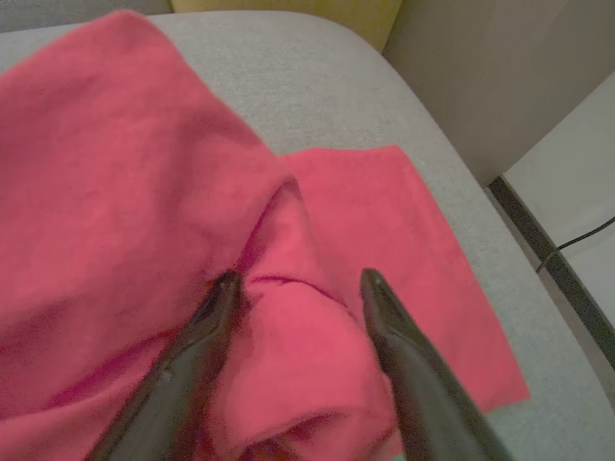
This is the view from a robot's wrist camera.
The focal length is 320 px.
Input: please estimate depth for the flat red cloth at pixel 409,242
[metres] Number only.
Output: 0.18
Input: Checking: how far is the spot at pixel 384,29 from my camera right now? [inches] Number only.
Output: 19
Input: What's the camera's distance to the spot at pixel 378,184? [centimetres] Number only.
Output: 19
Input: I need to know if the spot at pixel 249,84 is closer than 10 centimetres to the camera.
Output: no
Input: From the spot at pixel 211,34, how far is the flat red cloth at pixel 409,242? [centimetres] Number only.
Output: 24
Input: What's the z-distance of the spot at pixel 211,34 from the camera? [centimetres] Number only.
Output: 27
